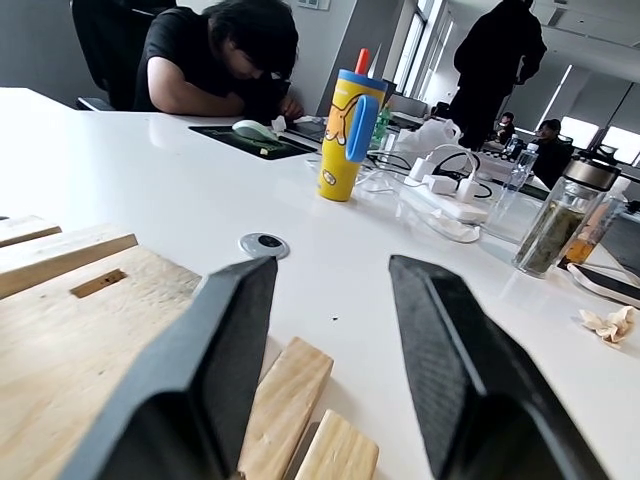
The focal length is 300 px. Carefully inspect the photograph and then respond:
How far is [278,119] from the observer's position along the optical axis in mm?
1015

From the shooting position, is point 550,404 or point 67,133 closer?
point 550,404

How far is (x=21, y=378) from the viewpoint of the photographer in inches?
5.84

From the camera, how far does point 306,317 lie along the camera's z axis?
0.898 ft

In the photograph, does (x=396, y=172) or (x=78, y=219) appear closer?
(x=78, y=219)

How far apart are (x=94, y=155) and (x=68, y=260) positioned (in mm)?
330

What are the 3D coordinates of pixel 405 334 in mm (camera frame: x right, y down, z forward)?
(23, 23, 86)

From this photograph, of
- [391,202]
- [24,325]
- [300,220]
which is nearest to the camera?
[24,325]

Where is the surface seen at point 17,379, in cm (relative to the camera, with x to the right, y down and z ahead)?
(-15.2, 6.2, 14.8)

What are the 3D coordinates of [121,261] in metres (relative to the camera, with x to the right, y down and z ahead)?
(-0.159, 0.005, 0.238)

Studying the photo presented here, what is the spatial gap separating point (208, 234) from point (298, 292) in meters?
0.136

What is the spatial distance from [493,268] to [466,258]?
1.71 inches

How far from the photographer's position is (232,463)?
0.226 feet

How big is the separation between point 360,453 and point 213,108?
100.9 centimetres

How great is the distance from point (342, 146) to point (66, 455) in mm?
502

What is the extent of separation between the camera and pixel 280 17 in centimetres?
91.9

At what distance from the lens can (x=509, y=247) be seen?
0.588 metres

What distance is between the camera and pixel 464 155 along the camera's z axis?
0.776 m

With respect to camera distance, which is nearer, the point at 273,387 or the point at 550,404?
the point at 550,404

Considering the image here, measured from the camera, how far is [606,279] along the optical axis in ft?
1.699

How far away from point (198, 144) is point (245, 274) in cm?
67.8

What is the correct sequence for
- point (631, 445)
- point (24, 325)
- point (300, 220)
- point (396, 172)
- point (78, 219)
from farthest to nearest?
point (396, 172) → point (300, 220) → point (78, 219) → point (631, 445) → point (24, 325)

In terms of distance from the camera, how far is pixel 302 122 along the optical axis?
3.974 ft
